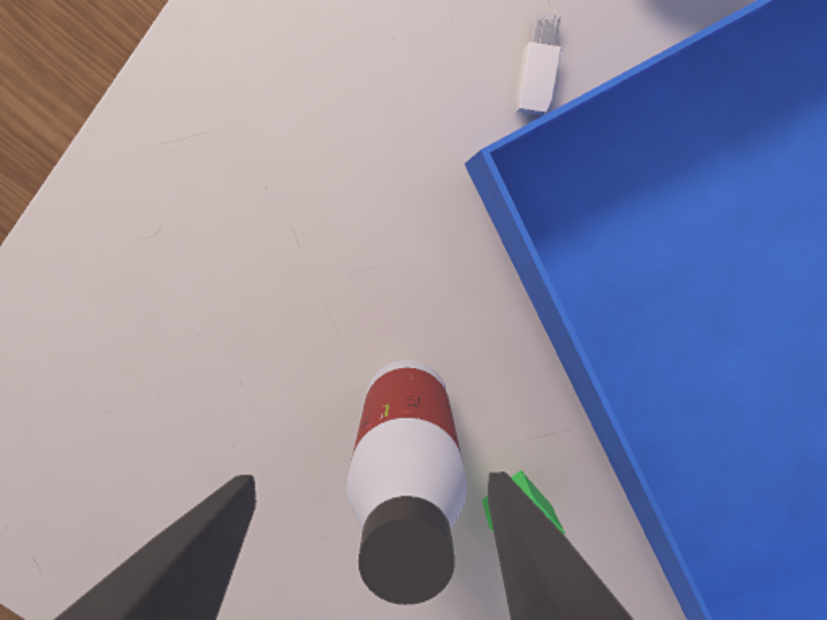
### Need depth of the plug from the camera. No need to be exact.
Around 25 centimetres.

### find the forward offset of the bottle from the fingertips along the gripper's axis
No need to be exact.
3 centimetres from the fingertips.

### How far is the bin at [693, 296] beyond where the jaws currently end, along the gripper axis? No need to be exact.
The bin: 15 centimetres.

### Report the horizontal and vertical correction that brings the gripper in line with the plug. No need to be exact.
Move 8 centimetres to the right and 14 centimetres up.

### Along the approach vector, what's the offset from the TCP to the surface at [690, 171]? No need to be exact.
Around 15 centimetres to go.

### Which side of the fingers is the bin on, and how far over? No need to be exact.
It's 17 centimetres to the right.

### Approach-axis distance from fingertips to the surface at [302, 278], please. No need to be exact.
Approximately 16 centimetres.

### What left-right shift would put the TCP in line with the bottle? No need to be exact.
Probably 1 centimetre to the right.

